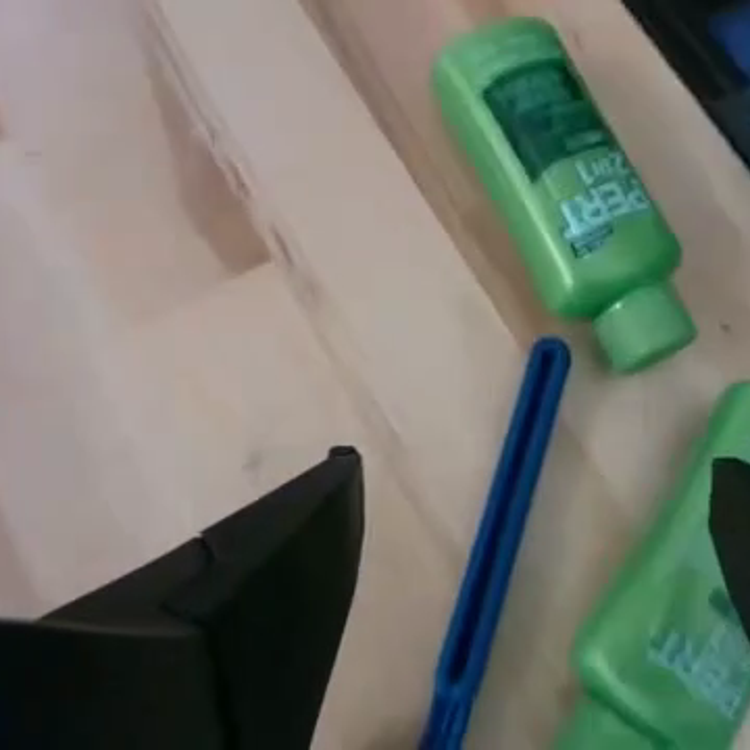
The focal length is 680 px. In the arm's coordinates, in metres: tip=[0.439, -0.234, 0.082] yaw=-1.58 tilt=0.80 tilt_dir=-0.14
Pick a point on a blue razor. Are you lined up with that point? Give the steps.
Blue razor: at (498, 521)
Spot straight below the gripper: (495, 557)
Offset right in the picture ≈ 0.001 m
Offset up in the picture ≈ 0.009 m
Picture right, in the arm's axes = (cos(yaw), sin(yaw)) = (cos(-1.58), sin(-1.58)) = (-0.009, -1.000)
Picture up, in the arm's axes = (-sin(yaw), cos(yaw)) = (1.000, -0.009)
Move = offset right * picture right + offset up * picture up = 0.001 * (-0.009, -1.000) + 0.009 * (1.000, -0.009) = (0.009, -0.001) m
Target = tip + move = (0.439, -0.234) + (0.009, -0.001) = (0.448, -0.235) m
Length of the move = sqrt(0.009^2 + (-0.001)^2) = 0.009 m
Lined up (within 0.02 m)? 0.009 < 0.02, so yes
